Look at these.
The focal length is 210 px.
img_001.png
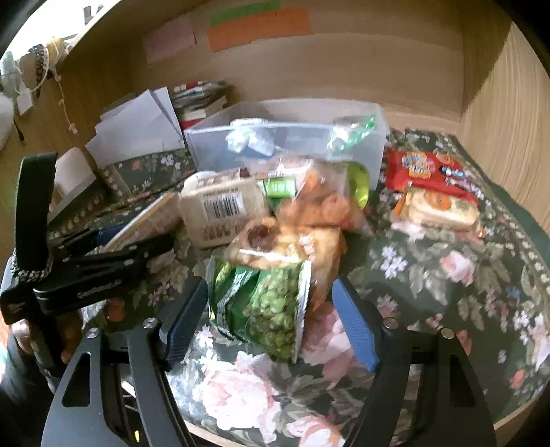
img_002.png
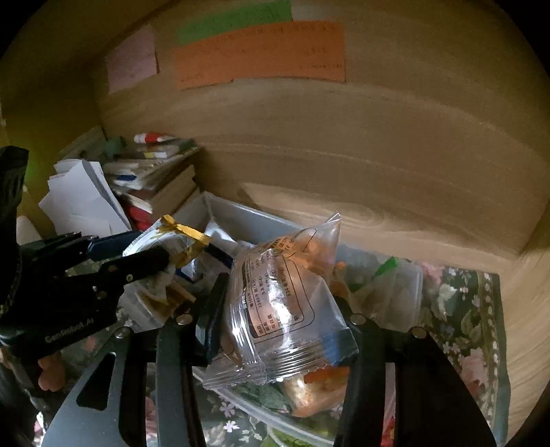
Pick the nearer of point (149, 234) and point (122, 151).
Point (149, 234)

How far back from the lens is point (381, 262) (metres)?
Around 0.170 m

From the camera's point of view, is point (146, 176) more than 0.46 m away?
No

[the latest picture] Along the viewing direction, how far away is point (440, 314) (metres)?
Around 0.178 m

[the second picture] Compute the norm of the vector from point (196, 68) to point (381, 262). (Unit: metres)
Around 0.290 m

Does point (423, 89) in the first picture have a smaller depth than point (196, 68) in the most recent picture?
No

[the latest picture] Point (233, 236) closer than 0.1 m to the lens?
No

